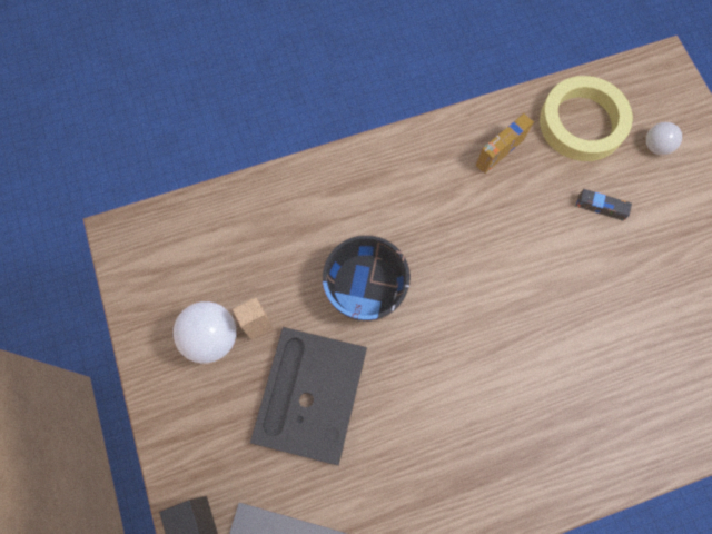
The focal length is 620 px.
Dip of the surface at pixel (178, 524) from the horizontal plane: 0 degrees
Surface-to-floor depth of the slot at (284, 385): 0.4in
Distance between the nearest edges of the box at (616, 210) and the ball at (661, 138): 3.1in
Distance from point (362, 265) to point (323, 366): 5.0in
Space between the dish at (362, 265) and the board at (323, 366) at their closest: 1.0in
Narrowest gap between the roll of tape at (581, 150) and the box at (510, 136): 1.0in
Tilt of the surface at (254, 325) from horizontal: 89 degrees
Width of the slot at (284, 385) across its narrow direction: 0.9in
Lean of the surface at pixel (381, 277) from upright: 90 degrees
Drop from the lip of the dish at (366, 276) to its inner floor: 1.5in
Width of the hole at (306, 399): 0.6in
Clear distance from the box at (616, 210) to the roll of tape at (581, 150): 1.8in
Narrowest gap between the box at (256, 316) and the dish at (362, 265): 2.7in
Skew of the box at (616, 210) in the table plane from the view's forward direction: 72 degrees
